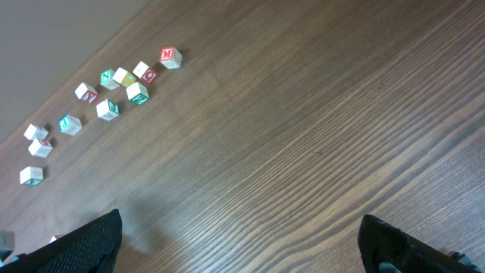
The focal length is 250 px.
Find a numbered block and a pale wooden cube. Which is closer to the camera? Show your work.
Numbered block: at (170, 56), depth ≈ 48.4 cm
Pale wooden cube: at (35, 132), depth ≈ 56.3 cm
Depths: 48.4 < 56.3
Answer: numbered block
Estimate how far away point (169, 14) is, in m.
0.563
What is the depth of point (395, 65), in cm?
36.8
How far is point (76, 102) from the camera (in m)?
0.580
